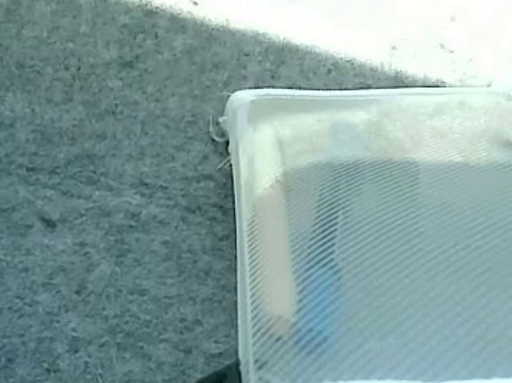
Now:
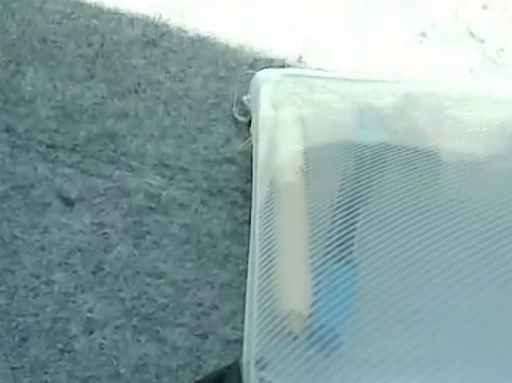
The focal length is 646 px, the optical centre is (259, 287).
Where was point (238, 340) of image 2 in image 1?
[222, 353]
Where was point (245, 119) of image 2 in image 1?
[223, 139]
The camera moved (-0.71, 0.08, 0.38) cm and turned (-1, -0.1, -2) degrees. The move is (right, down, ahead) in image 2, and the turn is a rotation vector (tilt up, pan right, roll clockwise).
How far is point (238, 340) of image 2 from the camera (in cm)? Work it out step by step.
Match in image 1: (222, 353)
Lens distortion: small
With the camera's turn undone = (222, 353) rotated by (1, 0.1, 2) degrees = (221, 340)
Disparity in x = 221 - 238 = -17 px
Pixels from centre = 221 - 259 = -38 px
Depth = (focal length * move right - pixels from centre * move ahead) / disparity = (646 * (-0.71) - (-38) * 0.38) / (-17) = (-458.66 - (-14.44)) / (-17) = -444.22 / (-17) = 26.1 cm
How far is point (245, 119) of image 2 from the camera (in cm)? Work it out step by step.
Match in image 1: (223, 139)
Lens distortion: small
With the camera's turn undone = (223, 139) rotated by (1, 0.1, 2) degrees = (229, 126)
Disparity in x = 229 - 245 = -16 px
Pixels from centre = 229 - 259 = -30 px
Depth = (focal length * move right - pixels from centre * move ahead) / disparity = (646 * (-0.71) - (-30) * 0.38) / (-16) = (-458.66 - (-11.4)) / (-16) = -447.26 / (-16) = 28.0 cm
